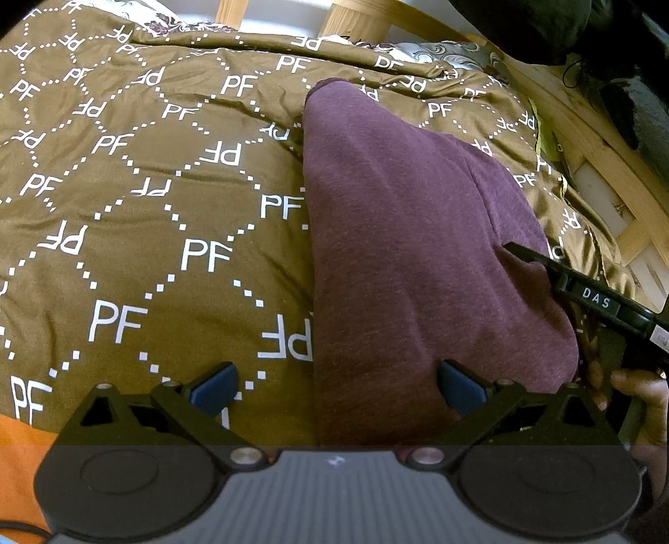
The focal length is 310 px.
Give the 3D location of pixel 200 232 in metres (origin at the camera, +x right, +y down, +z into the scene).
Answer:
(-0.090, -0.039, 0.188)

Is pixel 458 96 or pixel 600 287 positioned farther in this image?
pixel 458 96

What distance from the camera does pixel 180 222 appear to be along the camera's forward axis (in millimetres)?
184

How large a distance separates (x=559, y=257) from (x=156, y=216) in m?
0.37

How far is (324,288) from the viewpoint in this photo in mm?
166

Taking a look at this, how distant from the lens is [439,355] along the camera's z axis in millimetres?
145

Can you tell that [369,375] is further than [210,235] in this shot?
No

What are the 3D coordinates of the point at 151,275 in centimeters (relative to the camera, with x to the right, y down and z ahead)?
(-11.0, -0.9, 16.0)

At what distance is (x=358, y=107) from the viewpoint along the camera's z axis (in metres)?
0.21

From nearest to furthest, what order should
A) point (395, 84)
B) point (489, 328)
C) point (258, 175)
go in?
point (489, 328), point (258, 175), point (395, 84)

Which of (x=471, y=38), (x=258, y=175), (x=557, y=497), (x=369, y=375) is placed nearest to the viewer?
(x=557, y=497)

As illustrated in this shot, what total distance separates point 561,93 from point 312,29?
49.4cm

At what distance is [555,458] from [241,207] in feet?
0.73

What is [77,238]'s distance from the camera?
14.6 centimetres

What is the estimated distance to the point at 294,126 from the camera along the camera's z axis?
27.0 centimetres

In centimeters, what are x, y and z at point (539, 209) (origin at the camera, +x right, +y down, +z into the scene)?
(22.9, -9.3, 29.1)

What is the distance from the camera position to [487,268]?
0.19 metres

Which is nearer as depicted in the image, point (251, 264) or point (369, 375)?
point (369, 375)

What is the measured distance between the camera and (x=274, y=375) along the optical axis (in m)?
0.16

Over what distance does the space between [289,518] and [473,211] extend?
0.719 ft

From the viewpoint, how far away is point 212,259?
0.18 m

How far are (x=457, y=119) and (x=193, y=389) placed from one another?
40.8 centimetres

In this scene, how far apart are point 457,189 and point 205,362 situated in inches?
8.00
